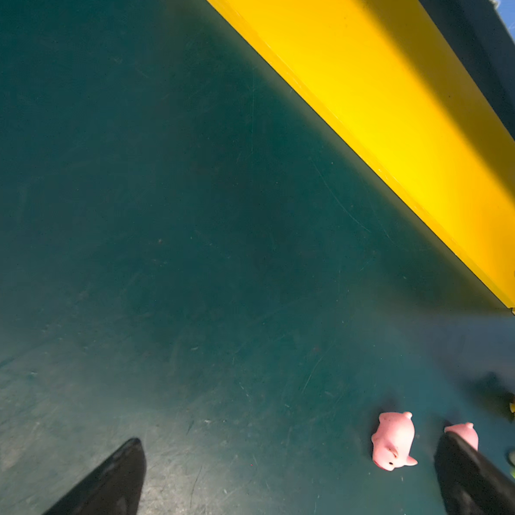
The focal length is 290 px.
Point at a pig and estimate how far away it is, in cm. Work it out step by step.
Pixel: (394, 436)
Edges: (373, 443), (412, 439)
Span in pixels = √((412 − 373)² + (443 − 439)²) = 39 px
Actual span ≈ 3.4 cm
Depth = focal length × actual span ÷ span in pixels = 290 × 3.4 ÷ 39 = 25.3 cm
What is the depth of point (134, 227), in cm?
18.4
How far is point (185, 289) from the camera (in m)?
0.196
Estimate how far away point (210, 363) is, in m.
0.200
